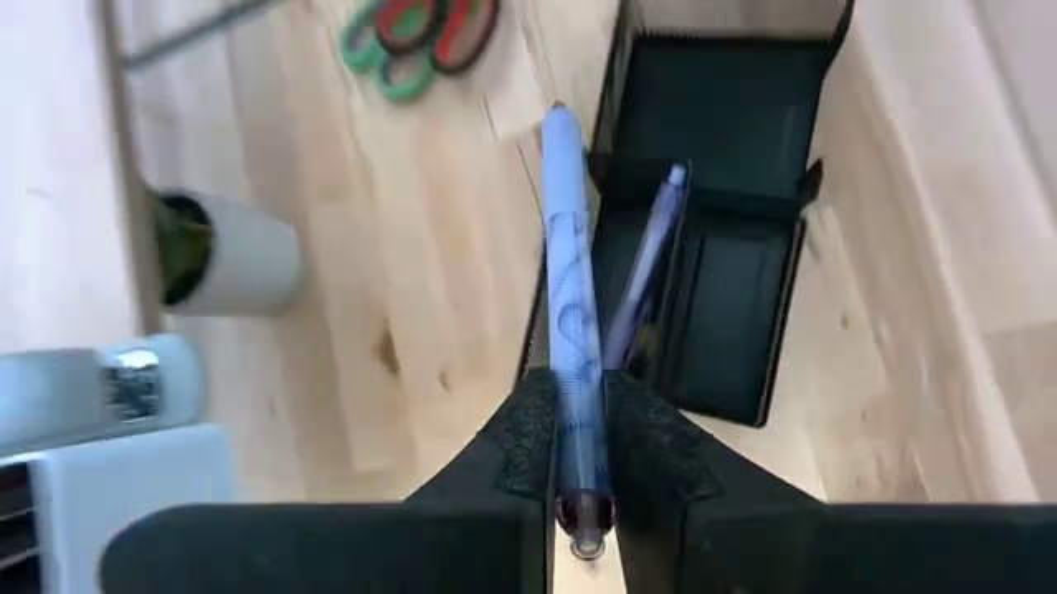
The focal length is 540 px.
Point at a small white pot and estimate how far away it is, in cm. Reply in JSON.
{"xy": [251, 279], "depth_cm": 32.9}
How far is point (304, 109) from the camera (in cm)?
37.6
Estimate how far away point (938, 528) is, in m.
0.035
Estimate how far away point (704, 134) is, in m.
0.299
